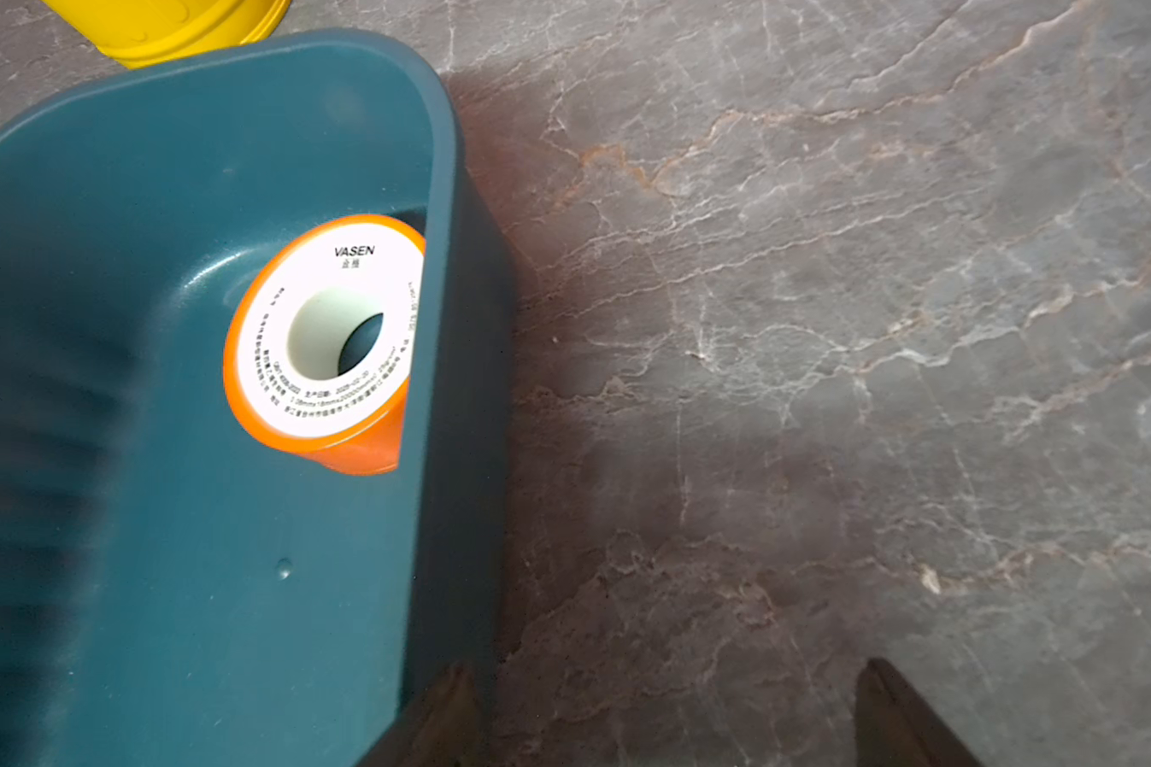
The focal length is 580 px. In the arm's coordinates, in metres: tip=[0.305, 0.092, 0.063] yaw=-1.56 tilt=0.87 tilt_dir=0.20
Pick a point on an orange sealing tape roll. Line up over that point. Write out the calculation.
Orange sealing tape roll: pixel (317, 399)
Going straight down, the gripper lands at: (705, 674)
Gap right in the picture ≈ -0.101 m
Gap up in the picture ≈ 0.062 m
Picture right, in the arm's axes = (cos(yaw), sin(yaw)) = (cos(-1.56), sin(-1.56)) = (0.011, -1.000)
Picture up, in the arm's axes = (-sin(yaw), cos(yaw)) = (1.000, 0.011)
Move = gap right * picture right + gap up * picture up = -0.101 * (0.011, -1.000) + 0.062 * (1.000, 0.011) = (0.061, 0.102) m
Target = tip + move = (0.305, 0.092) + (0.061, 0.102) = (0.366, 0.194) m
Length of the move = sqrt(0.061^2 + 0.102^2) = 0.119 m
Lined up before moving (within 0.02 m)? 0.119 >= 0.02, so no
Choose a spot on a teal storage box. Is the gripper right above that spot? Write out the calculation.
Teal storage box: pixel (151, 617)
Going straight down, the gripper lands at: (705, 674)
Gap right in the picture ≈ -0.166 m
Gap up in the picture ≈ 0.010 m
Picture right, in the arm's axes = (cos(yaw), sin(yaw)) = (cos(-1.56), sin(-1.56)) = (0.011, -1.000)
Picture up, in the arm's axes = (-sin(yaw), cos(yaw)) = (1.000, 0.011)
Move = gap right * picture right + gap up * picture up = -0.166 * (0.011, -1.000) + 0.010 * (1.000, 0.011) = (0.008, 0.166) m
Target = tip + move = (0.305, 0.092) + (0.008, 0.166) = (0.313, 0.258) m
Length of the move = sqrt(0.008^2 + 0.166^2) = 0.166 m
Lined up (within 0.02 m)? 0.166 >= 0.02, so no
